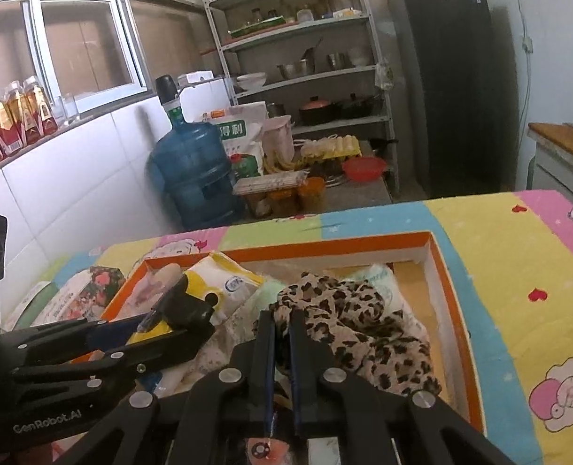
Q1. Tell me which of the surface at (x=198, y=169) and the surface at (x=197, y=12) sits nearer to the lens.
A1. surface at (x=198, y=169)

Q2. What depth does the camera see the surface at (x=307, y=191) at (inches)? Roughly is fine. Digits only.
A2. 37

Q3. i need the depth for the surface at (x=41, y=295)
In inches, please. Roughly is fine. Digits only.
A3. 9

